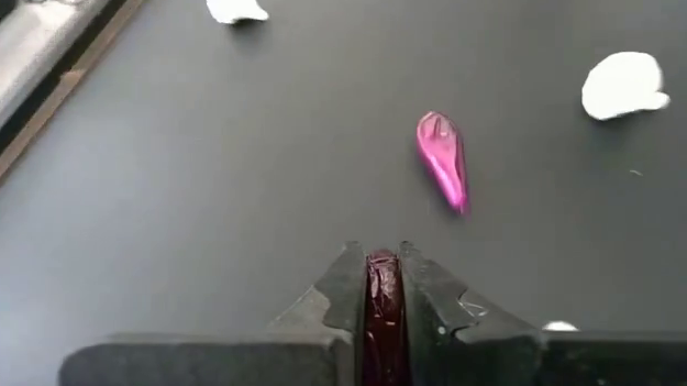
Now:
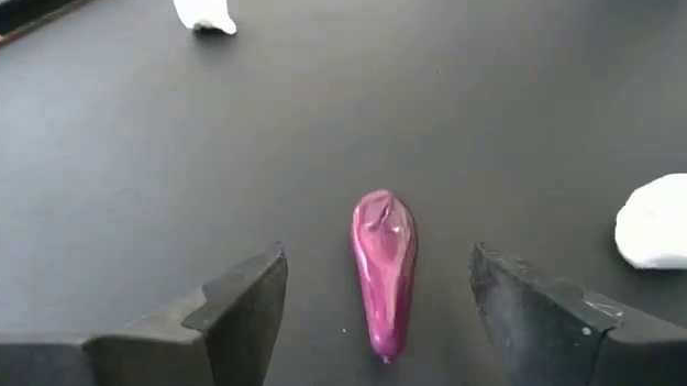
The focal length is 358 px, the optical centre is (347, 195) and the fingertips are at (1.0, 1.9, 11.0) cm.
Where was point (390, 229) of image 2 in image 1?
[441, 135]
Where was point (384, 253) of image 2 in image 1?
[442, 150]
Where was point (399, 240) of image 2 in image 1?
[449, 140]
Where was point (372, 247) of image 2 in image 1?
[437, 150]
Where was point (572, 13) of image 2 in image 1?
out of view
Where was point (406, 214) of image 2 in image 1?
[450, 123]
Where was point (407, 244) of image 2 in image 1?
[455, 141]
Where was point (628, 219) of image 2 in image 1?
[590, 90]
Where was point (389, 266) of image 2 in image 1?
[447, 156]
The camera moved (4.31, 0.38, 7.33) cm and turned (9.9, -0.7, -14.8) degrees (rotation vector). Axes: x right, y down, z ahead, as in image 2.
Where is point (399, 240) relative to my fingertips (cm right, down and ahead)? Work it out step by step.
In image 1: (449, 140)
Lens distortion: small
Without the rotation = (449, 140) rotated by (-9.9, 0.7, 14.8) degrees = (456, 230)
Parallax in x = 456 - 399 = 57 px
Pixels from centre = 456 - 347 = 109 px
Depth = (focal length * move right - pixels from centre * move ahead) / parallax = (358 * 4.31 - 109 * 7.33) / 57 = (1542.98 - 798.97) / 57 = 744.01 / 57 = 13.1 cm
Right of the camera = (x - centre x) * depth / focal length = (399 - 347) * 13.1 / 358 = 1.9 cm
Down from the camera = (y - centre y) * depth / focal length = (240 - 195) * 13.1 / 358 = 1.6 cm
Offset = (right, down, depth) - fingertips = (1.9, 1.6, 13.1) - (1.0, 1.9, 11.0) = (0.9, -0.3, 2.1) cm
Would the fingertips close on that exact spot? no
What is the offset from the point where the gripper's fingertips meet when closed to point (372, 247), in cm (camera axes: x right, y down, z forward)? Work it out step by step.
In image 1: (437, 150)
Lens distortion: small
Without the rotation = (437, 150) rotated by (-9.9, 0.7, 14.8) degrees = (442, 236)
Parallax in x = 442 - 372 = 70 px
Pixels from centre = 442 - 347 = 95 px
Depth = (focal length * move right - pixels from centre * move ahead) / parallax = (358 * 4.31 - 95 * 7.33) / 70 = (1542.98 - 696.35) / 70 = 846.63 / 70 = 12.1 cm
Right of the camera = (x - centre x) * depth / focal length = (372 - 347) * 12.1 / 358 = 0.8 cm
Down from the camera = (y - centre y) * depth / focal length = (247 - 195) * 12.1 / 358 = 1.8 cm
Offset = (right, down, depth) - fingertips = (0.8, 1.8, 12.1) - (1.0, 1.9, 11.0) = (-0.2, -0.1, 1.1) cm
Would the fingertips close on that exact spot? maybe
